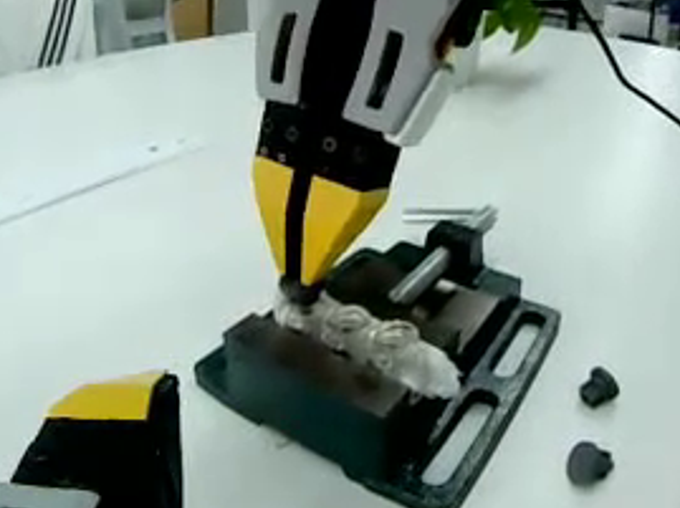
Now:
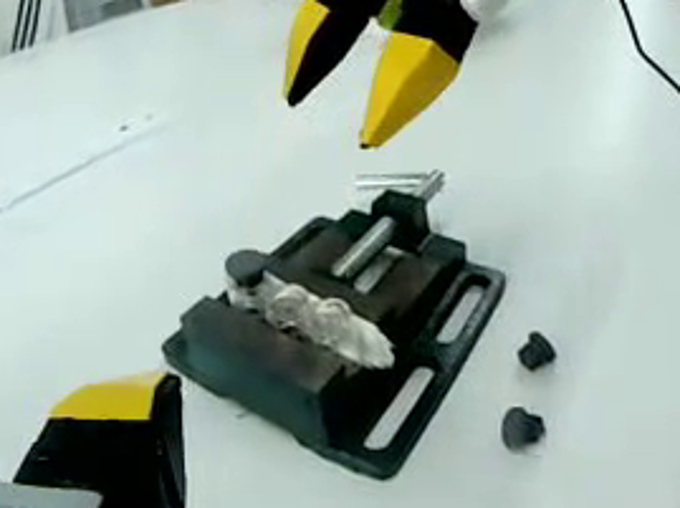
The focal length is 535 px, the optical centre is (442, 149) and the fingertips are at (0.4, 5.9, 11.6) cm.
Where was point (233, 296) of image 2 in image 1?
[283, 315]
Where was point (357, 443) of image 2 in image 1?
[414, 478]
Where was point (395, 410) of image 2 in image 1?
[454, 444]
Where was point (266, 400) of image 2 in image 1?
[314, 428]
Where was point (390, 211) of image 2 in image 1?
[445, 241]
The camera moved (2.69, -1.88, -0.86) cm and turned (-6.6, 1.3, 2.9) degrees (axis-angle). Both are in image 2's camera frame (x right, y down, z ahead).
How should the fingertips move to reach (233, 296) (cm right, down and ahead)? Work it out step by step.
Match in image 1: (283, 315)
Lens distortion: too large to triangulate
Estimated depth ≈ 22.2 cm
Right of the camera ≈ -9.4 cm
Down from the camera ≈ 6.7 cm
Offset = (right, down, depth) - fingertips = (-9.4, 6.7, 22.2) - (0.4, 5.9, 11.6) = (-9.8, 0.8, 10.6) cm
Between the fingers? no
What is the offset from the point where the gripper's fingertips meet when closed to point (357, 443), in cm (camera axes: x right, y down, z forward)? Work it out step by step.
Match in image 1: (414, 478)
Lens distortion: too large to triangulate
Estimated depth ≈ 20.2 cm
Right of the camera ≈ -3.7 cm
Down from the camera ≈ 12.6 cm
Offset = (right, down, depth) - fingertips = (-3.7, 12.6, 20.2) - (0.4, 5.9, 11.6) = (-4.1, 6.7, 8.6) cm
Between the fingers? no
